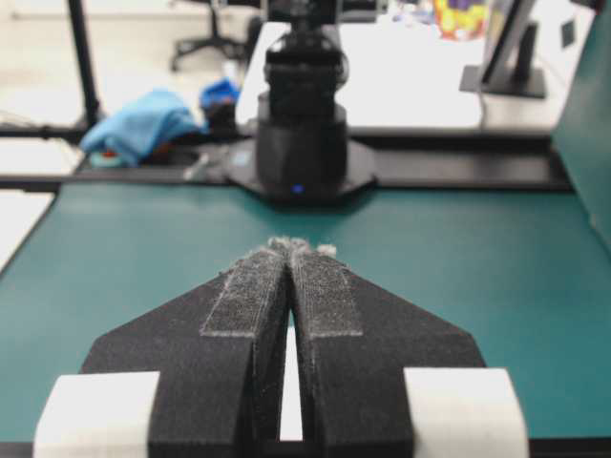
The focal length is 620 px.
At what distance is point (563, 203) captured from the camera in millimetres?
804

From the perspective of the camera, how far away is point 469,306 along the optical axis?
24.05 inches

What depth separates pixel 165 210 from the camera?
2.445ft

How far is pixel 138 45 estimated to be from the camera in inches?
133.29

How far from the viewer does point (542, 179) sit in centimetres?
83.4

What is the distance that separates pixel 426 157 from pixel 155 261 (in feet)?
1.403

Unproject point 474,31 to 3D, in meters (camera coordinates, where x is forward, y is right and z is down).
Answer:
(1.548, 0.429, -0.515)

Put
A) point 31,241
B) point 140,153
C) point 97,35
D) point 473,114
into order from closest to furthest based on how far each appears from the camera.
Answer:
point 31,241 → point 140,153 → point 473,114 → point 97,35

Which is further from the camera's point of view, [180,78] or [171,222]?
[180,78]

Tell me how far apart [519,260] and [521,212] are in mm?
115

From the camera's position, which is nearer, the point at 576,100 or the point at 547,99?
the point at 576,100

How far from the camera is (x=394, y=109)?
1.078 metres

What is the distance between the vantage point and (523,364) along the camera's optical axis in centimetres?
54.6

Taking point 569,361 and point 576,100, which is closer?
point 569,361

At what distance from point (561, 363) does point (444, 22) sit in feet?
3.995

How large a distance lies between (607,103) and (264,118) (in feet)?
1.306

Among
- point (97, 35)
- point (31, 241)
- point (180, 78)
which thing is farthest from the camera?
point (97, 35)

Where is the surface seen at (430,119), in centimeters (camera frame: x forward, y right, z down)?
(104.1, 21.5, -19.9)

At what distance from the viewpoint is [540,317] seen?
1.974ft

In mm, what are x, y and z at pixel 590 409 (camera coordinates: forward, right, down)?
(502, 234, 139)

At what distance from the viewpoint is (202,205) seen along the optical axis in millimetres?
759

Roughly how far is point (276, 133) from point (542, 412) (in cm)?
41.3

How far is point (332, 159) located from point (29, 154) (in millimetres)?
445
